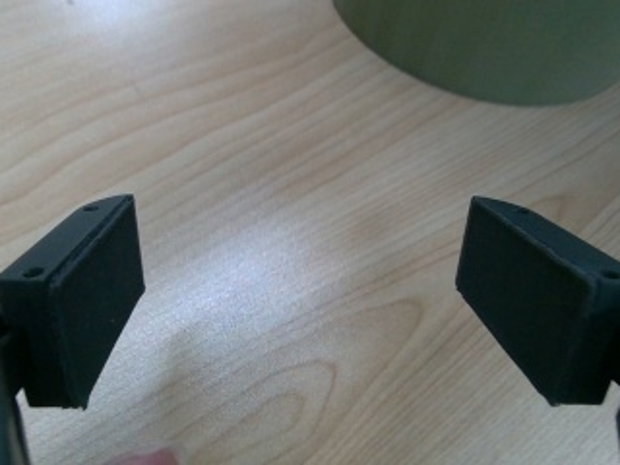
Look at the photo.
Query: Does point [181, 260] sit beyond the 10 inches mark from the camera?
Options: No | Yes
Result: No
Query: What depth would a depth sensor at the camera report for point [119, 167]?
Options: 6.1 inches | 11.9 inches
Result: 6.1 inches
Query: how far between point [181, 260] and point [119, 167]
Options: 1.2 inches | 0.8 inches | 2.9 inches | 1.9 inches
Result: 1.9 inches
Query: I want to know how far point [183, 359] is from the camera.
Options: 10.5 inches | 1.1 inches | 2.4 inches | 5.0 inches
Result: 5.0 inches
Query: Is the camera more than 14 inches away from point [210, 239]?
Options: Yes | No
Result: No
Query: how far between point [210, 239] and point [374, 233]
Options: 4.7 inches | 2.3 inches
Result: 2.3 inches
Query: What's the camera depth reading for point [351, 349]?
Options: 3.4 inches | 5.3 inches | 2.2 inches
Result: 5.3 inches
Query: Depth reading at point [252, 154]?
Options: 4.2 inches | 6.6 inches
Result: 6.6 inches
